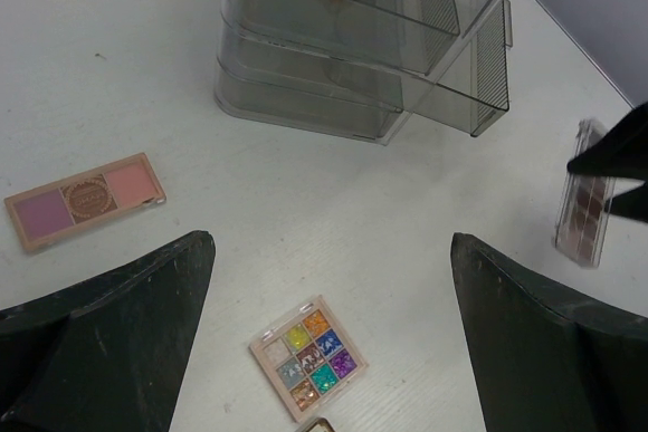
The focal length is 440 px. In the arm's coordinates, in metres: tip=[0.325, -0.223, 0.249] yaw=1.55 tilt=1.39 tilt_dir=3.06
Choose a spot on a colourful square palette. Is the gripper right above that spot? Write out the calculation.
Colourful square palette: at (307, 355)
Going straight down, the gripper lands at: (249, 347)
Gap right in the image ≈ 0.047 m
Gap up in the image ≈ -0.004 m
Image right, in the arm's axes = (cos(yaw), sin(yaw)) = (cos(1.55), sin(1.55)) = (0.021, 1.000)
Image up, in the arm's axes = (-sin(yaw), cos(yaw)) = (-1.000, 0.021)
Move = gap right * image right + gap up * image up = 0.047 * (0.021, 1.000) + (-0.004) * (-1.000, 0.021) = (0.005, 0.047) m
Goal = tip + move = (0.325, -0.223) + (0.005, 0.047) = (0.330, -0.176) m
Length of the move = sqrt(0.005^2 + 0.047^2) = 0.047 m
Lined up (within 0.02 m)? 0.047 >= 0.02, so no
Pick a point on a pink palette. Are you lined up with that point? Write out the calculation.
Pink palette: at (86, 199)
Going straight down, the gripper lands at: (249, 347)
Gap right in the image ≈ -0.140 m
Gap up in the image ≈ 0.102 m
Image right, in the arm's axes = (cos(yaw), sin(yaw)) = (cos(1.55), sin(1.55)) = (0.021, 1.000)
Image up, in the arm's axes = (-sin(yaw), cos(yaw)) = (-1.000, 0.021)
Move = gap right * image right + gap up * image up = -0.140 * (0.021, 1.000) + 0.102 * (-1.000, 0.021) = (-0.105, -0.138) m
Goal = tip + move = (0.325, -0.223) + (-0.105, -0.138) = (0.220, -0.361) m
Length of the move = sqrt((-0.105)^2 + (-0.138)^2) = 0.173 m
Lined up (within 0.02 m)? 0.173 >= 0.02, so no
